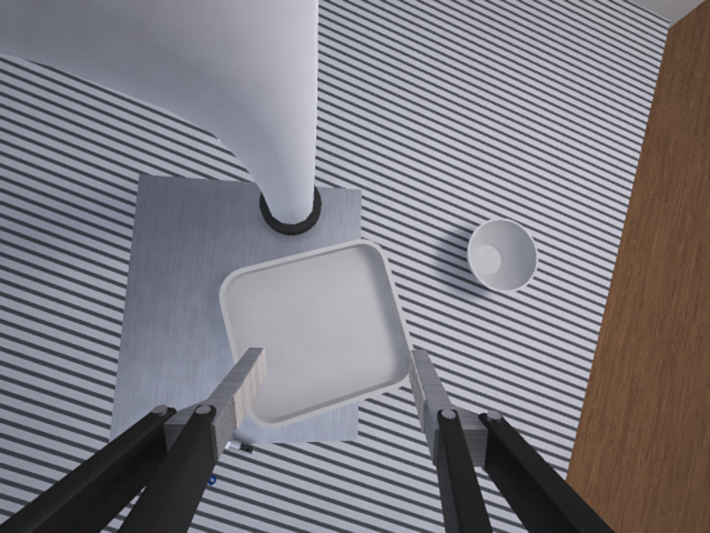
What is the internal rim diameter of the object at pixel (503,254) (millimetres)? about 105 mm
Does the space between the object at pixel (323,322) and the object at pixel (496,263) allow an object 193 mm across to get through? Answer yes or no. no
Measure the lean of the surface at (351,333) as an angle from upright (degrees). about 90°
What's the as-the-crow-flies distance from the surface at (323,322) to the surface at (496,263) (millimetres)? about 290 mm
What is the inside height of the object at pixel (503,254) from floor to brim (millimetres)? about 47 mm
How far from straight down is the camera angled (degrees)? about 11°
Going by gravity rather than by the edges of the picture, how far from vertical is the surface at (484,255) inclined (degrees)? about 90°
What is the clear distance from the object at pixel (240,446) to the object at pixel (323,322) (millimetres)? about 33 mm
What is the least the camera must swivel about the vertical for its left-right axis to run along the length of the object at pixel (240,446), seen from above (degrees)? about 21°
